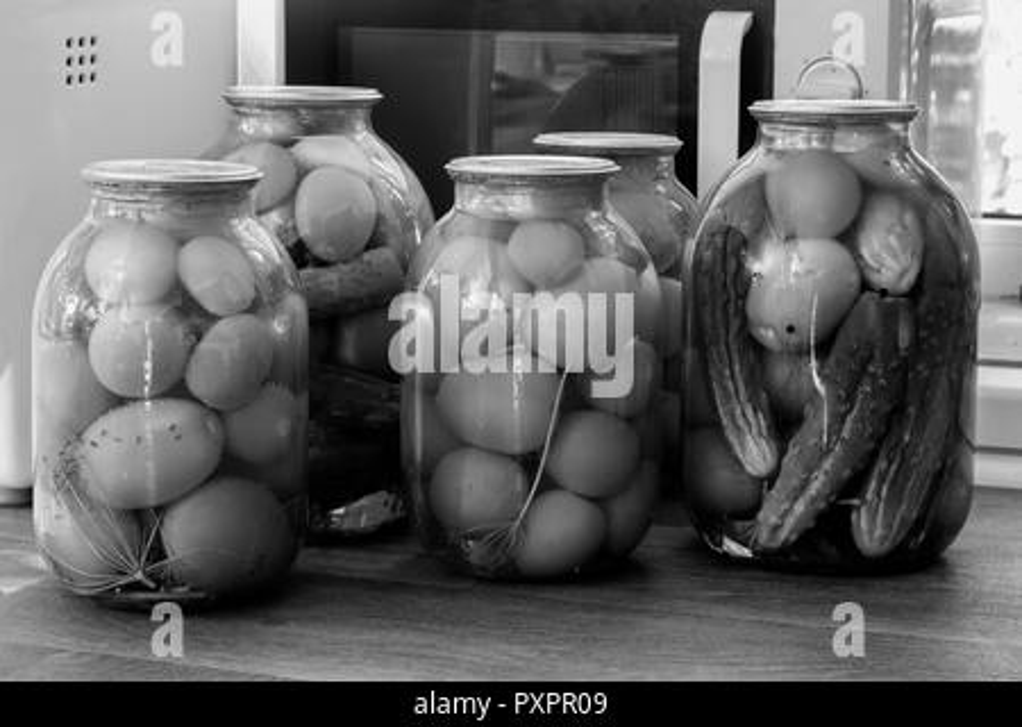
the large glass jar at x=832, y=346 end-to-end length: 0.8 feet
the large glass jar at x=832, y=346 est. width: 0.5 feet
physically larger of the cucumber at x=841, y=419, the screw-on jar lid at x=171, y=176: The cucumber
